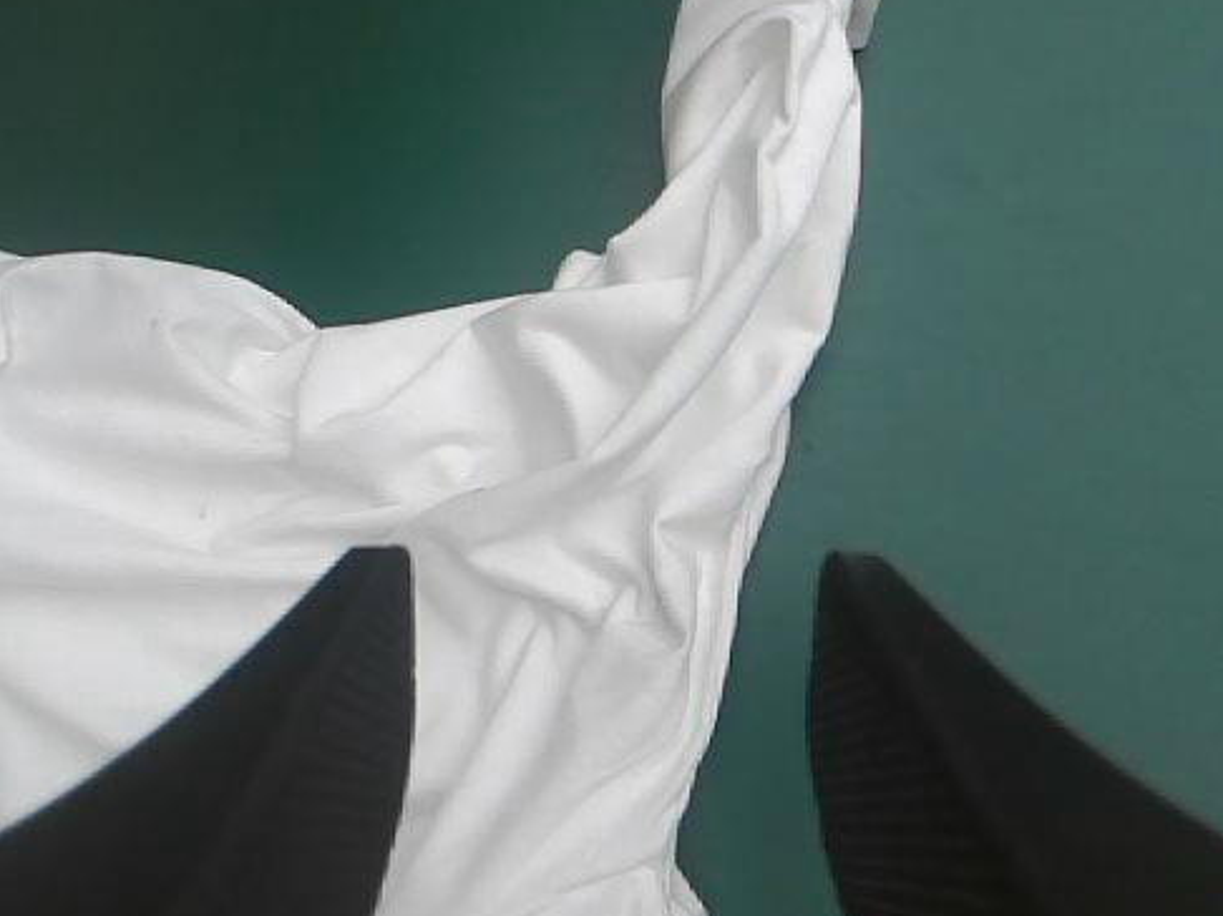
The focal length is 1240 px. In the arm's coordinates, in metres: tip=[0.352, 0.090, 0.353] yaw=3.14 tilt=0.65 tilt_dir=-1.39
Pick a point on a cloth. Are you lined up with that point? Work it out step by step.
Cloth: at (84, 464)
Where the gripper would land if lowered straight down: (712, 659)
Offset right in the picture ≈ -0.206 m
Offset up in the picture ≈ 0.060 m
Picture right, in the arm's axes = (cos(yaw), sin(yaw)) = (cos(3.14), sin(3.14)) = (-1.000, 0.002)
Picture up, in the arm's axes = (-sin(yaw), cos(yaw)) = (-0.002, -1.000)
Move = offset right · picture right + offset up · picture up = -0.206 · (-1.000, 0.002) + 0.060 · (-0.002, -1.000) = (0.206, -0.060) m
New position = tip + move = (0.352, 0.090) + (0.206, -0.060) = (0.558, 0.030) m
Distance to move = √(0.206² + (-0.060)²) = 0.215 m
Lined up (within 0.02 m)? 0.215 ≥ 0.02, so no
